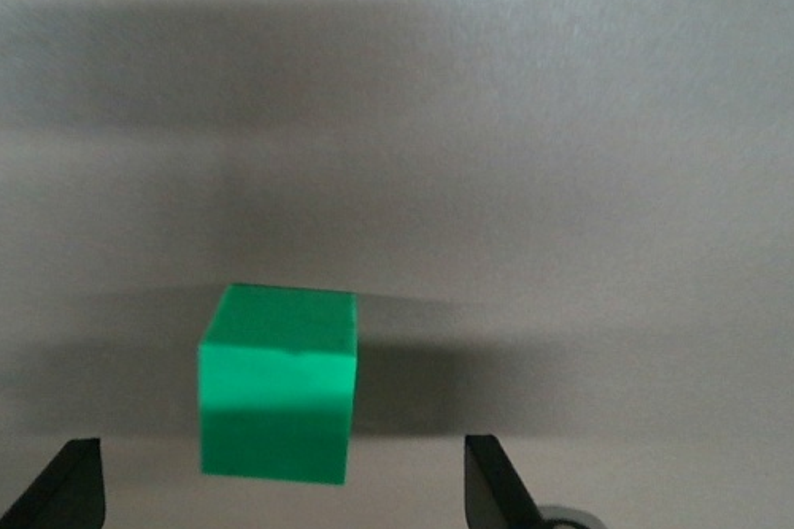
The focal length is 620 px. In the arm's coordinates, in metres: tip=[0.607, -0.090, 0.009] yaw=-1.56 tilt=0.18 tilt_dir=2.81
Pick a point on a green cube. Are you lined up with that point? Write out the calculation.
Green cube: at (277, 382)
Going straight down, the gripper lands at: (284, 447)
Offset right in the picture ~ 0.001 m
Offset up in the picture ~ 0.028 m
Picture right, in the arm's axes = (cos(yaw), sin(yaw)) = (cos(-1.56), sin(-1.56)) = (0.011, -1.000)
Picture up, in the arm's axes = (-sin(yaw), cos(yaw)) = (1.000, 0.011)
Move = offset right * picture right + offset up * picture up = 0.001 * (0.011, -1.000) + 0.028 * (1.000, 0.011) = (0.028, -0.001) m
Target = tip + move = (0.607, -0.090) + (0.028, -0.001) = (0.635, -0.091) m
Length of the move = sqrt(0.028**2 + (-0.001)**2) = 0.028 m
Lined up (within 0.02 m)? 0.028 >= 0.02, so no
